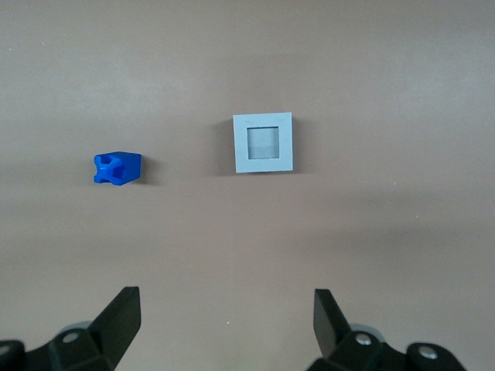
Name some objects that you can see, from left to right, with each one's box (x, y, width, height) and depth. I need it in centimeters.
- blue plastic block: [94, 151, 48, 35], 47.3 cm
- blue plastic block: [233, 112, 60, 61], 46.8 cm

